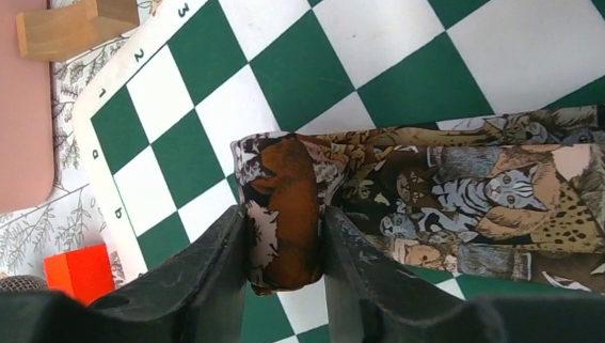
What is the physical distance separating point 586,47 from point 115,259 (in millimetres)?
242

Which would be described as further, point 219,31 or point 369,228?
point 219,31

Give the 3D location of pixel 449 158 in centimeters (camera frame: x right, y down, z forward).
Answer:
(4.5, -0.4, 14.2)

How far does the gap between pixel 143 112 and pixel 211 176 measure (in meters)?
0.06

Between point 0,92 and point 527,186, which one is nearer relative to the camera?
point 527,186

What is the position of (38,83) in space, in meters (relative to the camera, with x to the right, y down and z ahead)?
(-0.157, -0.052, 0.266)

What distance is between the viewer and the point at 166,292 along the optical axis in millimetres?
77

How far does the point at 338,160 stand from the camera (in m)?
0.14

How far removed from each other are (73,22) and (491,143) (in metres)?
0.22

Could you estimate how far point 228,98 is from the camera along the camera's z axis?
202mm

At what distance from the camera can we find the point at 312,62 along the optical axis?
0.585 ft

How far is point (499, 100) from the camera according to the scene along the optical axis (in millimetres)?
144

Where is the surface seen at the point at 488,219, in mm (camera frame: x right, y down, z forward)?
(55, 14, 138)

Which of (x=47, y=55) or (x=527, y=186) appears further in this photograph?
(x=47, y=55)

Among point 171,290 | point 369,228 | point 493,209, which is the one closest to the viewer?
point 171,290

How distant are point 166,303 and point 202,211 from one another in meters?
0.15

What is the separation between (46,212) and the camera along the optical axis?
295 mm

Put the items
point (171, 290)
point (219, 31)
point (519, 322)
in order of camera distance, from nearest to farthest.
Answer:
point (519, 322), point (171, 290), point (219, 31)

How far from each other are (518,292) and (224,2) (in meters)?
0.16

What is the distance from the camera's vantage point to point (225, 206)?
20.9cm

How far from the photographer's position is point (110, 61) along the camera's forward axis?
0.24 meters

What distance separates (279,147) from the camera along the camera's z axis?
0.13m

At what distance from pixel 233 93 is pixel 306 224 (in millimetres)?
93
